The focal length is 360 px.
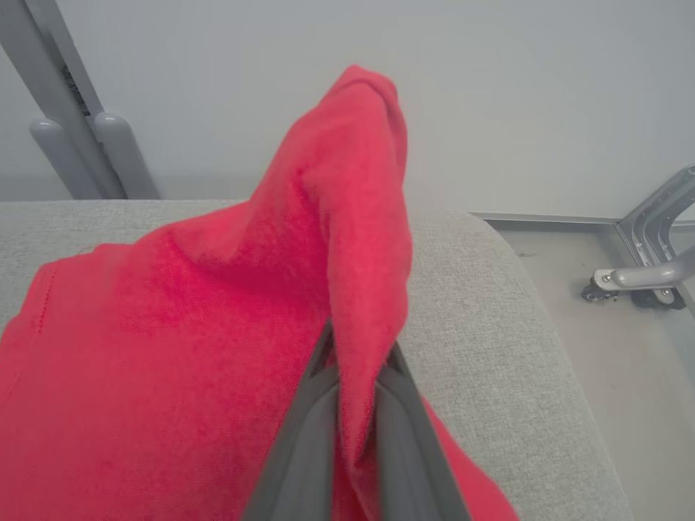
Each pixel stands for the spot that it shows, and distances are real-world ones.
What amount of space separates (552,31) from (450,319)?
1.450 ft

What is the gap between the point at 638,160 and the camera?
0.664m

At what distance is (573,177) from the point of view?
0.696 m

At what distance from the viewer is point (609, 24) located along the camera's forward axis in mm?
446

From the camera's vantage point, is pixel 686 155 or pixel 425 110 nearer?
pixel 425 110

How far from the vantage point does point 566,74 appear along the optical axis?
20.03 inches

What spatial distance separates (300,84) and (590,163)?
567 millimetres

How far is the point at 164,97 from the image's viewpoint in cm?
45.7

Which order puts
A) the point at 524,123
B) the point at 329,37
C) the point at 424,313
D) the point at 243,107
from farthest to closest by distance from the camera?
1. the point at 524,123
2. the point at 243,107
3. the point at 329,37
4. the point at 424,313

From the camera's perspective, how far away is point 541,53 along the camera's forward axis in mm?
473

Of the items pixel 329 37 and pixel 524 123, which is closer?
pixel 329 37

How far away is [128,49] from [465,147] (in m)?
0.498

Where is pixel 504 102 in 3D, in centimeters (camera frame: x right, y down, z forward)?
(23.8, -24.0, 53.7)

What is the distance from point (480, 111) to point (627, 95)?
0.246 metres

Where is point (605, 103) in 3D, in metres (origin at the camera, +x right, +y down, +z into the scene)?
(0.417, -0.254, 0.562)

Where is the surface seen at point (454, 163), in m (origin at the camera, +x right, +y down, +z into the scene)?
(0.192, -0.174, 0.641)

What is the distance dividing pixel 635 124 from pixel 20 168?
0.982 m

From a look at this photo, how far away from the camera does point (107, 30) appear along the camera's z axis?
1.240ft

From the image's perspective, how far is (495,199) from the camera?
28.95 inches

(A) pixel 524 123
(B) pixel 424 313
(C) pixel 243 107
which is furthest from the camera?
(A) pixel 524 123

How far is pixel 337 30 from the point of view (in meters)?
0.415

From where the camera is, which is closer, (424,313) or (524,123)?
(424,313)

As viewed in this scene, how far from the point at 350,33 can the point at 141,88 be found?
10.54 inches
